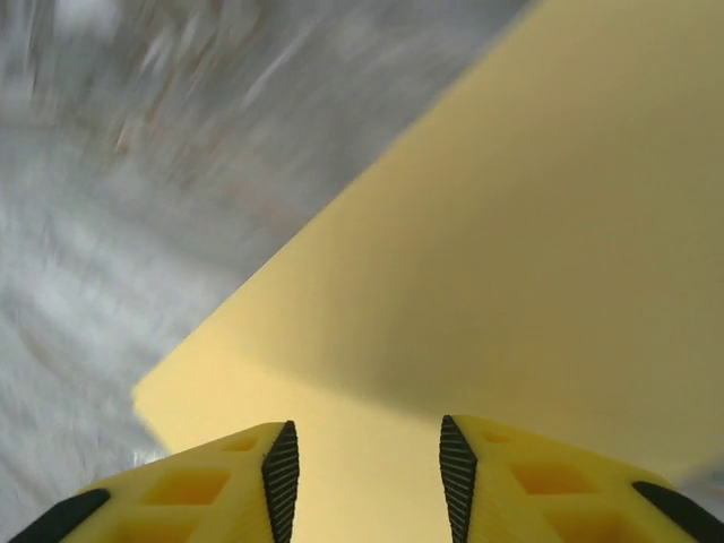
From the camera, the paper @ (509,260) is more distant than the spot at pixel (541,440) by 2.1 centimeters.
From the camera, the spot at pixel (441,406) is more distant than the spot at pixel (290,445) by 2.1 centimeters.
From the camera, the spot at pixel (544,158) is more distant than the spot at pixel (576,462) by 2.2 centimeters.
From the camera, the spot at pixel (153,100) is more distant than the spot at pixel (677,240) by 3.1 centimeters.
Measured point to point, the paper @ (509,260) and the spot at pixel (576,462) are 4.3 centimeters apart.
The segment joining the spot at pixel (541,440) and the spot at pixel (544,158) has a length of 5.5 centimeters.
